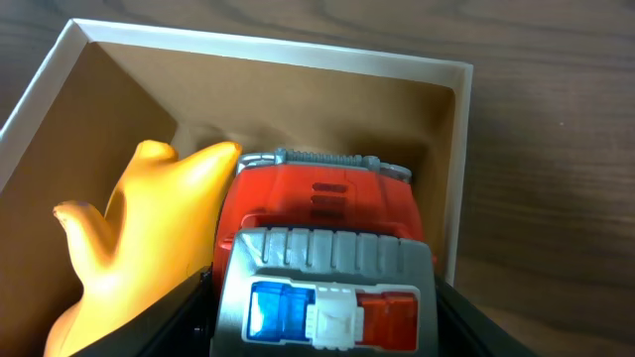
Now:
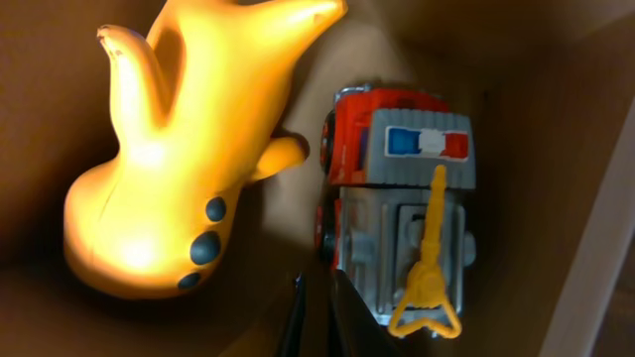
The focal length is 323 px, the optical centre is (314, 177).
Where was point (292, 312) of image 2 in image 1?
on the gripper
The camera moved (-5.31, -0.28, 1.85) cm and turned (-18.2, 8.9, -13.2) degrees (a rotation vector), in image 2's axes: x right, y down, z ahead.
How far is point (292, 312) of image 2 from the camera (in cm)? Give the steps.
Same point in image 1: it moves with the camera, so can't triangulate
Estimated depth ~ 7.1 cm
